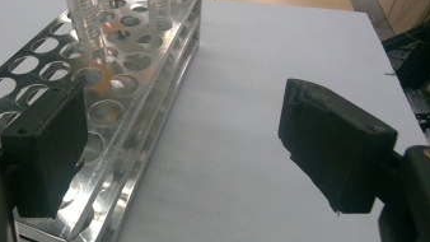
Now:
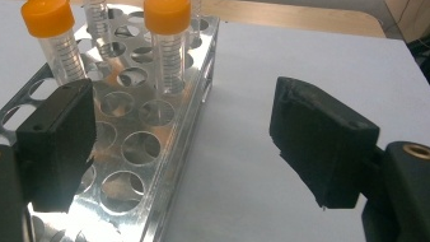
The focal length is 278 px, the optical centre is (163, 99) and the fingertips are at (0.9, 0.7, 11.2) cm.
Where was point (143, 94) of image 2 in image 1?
[139, 31]
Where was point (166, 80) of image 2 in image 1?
[156, 16]
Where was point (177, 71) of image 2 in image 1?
[165, 9]
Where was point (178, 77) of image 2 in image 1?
[166, 14]
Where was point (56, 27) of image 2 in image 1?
out of view
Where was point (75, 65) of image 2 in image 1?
[88, 3]
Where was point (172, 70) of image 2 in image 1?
[161, 7]
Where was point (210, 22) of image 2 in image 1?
out of view
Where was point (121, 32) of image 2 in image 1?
out of view
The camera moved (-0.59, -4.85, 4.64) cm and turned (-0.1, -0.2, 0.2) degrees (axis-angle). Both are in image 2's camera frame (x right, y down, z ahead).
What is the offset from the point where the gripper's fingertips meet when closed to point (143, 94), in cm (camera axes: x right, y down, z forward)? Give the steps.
Same point in image 1: (139, 31)
Lens distortion: small
With the camera's turn undone = (139, 31) rotated by (0.1, 0.2, -0.2) degrees = (140, 31)
Parallax in y = 31 − 94 = -63 px
Pixels from centre = 31 − 99 = -68 px
Depth = (focal length × move down − pixels from centre × move ahead) / parallax = (278 × (-4.85) − (-68) × 4.64) / (-63) = (-1348.3 − (-315.52)) / (-63) = -1032.78 / (-63) = 16.4 cm
Right of the camera = (x − centre x) × depth / focal length = (143 − 163) × 16.4 / 278 = -1.2 cm
Down from the camera = (y − centre y) × depth / focal length = (94 − 99) × 16.4 / 278 = -0.3 cm
Offset = (right, down, depth) − fingertips = (-1.2, -0.3, 16.4) − (0.9, 0.7, 11.2) = (-2.1, -1.0, 5.2) cm
Would closing now pinch that exact spot? no
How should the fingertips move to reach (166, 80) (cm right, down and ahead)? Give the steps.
Same point in image 1: (156, 16)
Lens distortion: small
With the camera's turn undone = (156, 16) rotated by (0.1, 0.2, -0.2) degrees = (157, 16)
Parallax in y = 16 − 80 = -64 px
Pixels from centre = 16 − 99 = -83 px
Depth = (focal length × move down − pixels from centre × move ahead) / parallax = (278 × (-4.85) − (-83) × 4.64) / (-64) = (-1348.3 − (-385.12)) / (-64) = -963.18 / (-64) = 15.0 cm
Right of the camera = (x − centre x) × depth / focal length = (166 − 163) × 15.0 / 278 = 0.2 cm
Down from the camera = (y − centre y) × depth / focal length = (80 − 99) × 15.0 / 278 = -1.0 cm
Offset = (right, down, depth) − fingertips = (0.2, -1.0, 15.0) − (0.9, 0.7, 11.2) = (-0.7, -1.7, 3.8) cm
Would closing now pinch that exact spot? no
